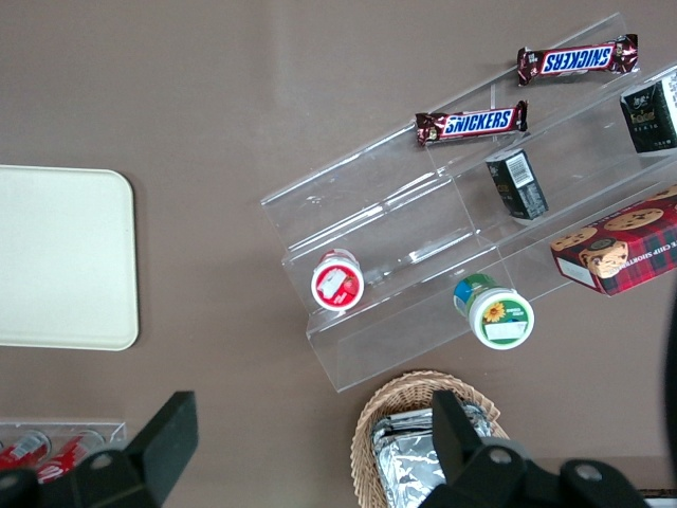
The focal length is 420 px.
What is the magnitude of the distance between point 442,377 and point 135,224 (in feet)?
1.564

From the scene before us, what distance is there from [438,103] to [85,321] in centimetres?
57.9

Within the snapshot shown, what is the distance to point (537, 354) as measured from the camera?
60.5cm

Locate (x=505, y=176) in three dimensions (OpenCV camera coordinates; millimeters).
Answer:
(167, -78, 438)

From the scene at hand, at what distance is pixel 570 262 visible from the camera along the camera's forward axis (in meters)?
0.385

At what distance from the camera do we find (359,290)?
1.356 ft

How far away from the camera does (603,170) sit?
1.811 ft

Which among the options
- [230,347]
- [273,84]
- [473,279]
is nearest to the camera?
[473,279]

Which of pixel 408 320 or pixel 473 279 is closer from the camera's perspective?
pixel 473 279

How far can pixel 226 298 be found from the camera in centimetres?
59.7

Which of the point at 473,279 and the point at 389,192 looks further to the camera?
the point at 389,192

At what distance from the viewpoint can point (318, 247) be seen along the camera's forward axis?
0.573m

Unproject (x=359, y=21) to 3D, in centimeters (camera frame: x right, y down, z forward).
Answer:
(1.8, -28.9, 53.1)

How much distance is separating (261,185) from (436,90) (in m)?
0.260

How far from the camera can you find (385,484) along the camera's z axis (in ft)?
1.801

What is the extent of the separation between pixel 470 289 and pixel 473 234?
0.687 feet

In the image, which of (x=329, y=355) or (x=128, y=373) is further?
(x=128, y=373)

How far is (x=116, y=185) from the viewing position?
0.571 metres

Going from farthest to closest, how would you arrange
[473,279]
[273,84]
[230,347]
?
[230,347]
[273,84]
[473,279]

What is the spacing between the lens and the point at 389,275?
586mm

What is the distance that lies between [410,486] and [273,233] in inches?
14.62

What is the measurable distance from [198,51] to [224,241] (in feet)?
0.812

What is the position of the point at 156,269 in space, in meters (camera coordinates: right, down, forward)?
(-0.266, 0.026, 0.592)
